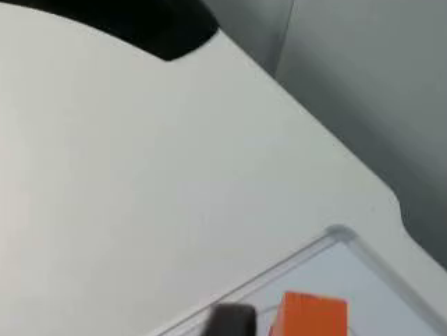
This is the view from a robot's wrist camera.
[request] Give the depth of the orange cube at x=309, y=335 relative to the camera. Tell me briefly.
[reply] The orange cube at x=309, y=335 has a depth from the camera of 24.3 inches.
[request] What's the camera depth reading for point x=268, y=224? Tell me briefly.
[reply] The camera is separated from point x=268, y=224 by 32.6 inches.
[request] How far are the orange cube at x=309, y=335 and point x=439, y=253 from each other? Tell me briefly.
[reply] The orange cube at x=309, y=335 and point x=439, y=253 are 13.7 inches apart.
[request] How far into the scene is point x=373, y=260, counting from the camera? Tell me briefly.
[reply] The distance from the camera to point x=373, y=260 is 31.9 inches.
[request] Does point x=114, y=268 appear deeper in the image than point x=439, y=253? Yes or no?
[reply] no
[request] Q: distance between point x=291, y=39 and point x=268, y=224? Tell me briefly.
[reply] The actual distance between point x=291, y=39 and point x=268, y=224 is close to 10.5 inches.
